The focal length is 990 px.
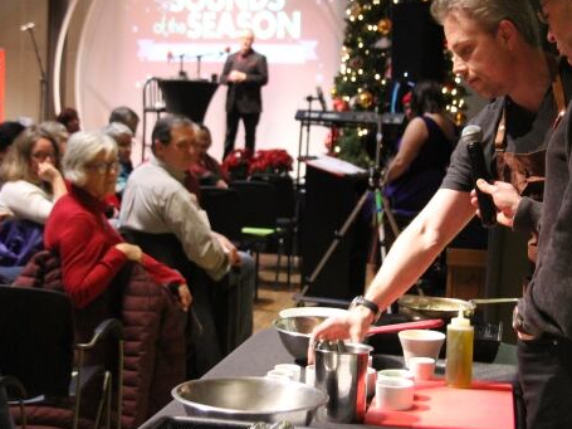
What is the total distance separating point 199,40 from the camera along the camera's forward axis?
1289cm

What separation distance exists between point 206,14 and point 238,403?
1168 cm

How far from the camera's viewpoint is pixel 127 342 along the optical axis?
12.2ft

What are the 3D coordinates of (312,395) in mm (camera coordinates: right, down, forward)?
(42, 289, 1596)

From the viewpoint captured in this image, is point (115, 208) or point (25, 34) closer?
point (115, 208)

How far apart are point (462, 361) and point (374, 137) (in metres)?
6.92

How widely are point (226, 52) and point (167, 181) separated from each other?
756 centimetres

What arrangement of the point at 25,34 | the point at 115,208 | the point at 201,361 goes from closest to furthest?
the point at 201,361
the point at 115,208
the point at 25,34

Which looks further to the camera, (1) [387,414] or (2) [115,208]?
(2) [115,208]

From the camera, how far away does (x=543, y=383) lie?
1659mm

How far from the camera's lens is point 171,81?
971 centimetres

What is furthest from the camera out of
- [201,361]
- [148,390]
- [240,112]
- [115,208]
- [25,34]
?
[25,34]

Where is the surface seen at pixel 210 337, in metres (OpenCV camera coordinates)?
(-0.34, 0.56, 4.57)

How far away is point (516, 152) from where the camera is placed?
2.12m

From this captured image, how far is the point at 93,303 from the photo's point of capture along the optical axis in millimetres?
3598

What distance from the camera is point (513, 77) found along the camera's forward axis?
220 cm

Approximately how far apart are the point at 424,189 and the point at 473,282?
0.78m

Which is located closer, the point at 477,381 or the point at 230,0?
the point at 477,381

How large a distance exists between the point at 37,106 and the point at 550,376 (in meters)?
13.4

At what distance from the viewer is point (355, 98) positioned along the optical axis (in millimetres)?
10489

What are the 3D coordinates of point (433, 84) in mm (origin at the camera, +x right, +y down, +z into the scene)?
(918, -808, 6150)

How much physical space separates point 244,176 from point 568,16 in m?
8.26

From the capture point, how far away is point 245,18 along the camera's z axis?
41.7ft
